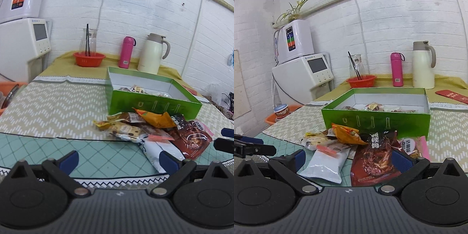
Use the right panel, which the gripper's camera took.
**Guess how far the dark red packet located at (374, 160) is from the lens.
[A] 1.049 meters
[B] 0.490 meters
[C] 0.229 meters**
[C]

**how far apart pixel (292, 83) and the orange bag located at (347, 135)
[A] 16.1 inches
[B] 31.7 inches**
[B]

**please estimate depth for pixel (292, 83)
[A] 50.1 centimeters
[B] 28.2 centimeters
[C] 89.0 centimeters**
[C]

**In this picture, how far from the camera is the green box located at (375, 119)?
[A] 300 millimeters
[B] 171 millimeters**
[A]

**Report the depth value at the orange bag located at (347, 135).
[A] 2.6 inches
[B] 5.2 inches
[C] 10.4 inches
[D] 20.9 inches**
[C]

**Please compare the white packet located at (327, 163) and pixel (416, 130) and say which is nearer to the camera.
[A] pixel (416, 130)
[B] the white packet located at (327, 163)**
[B]

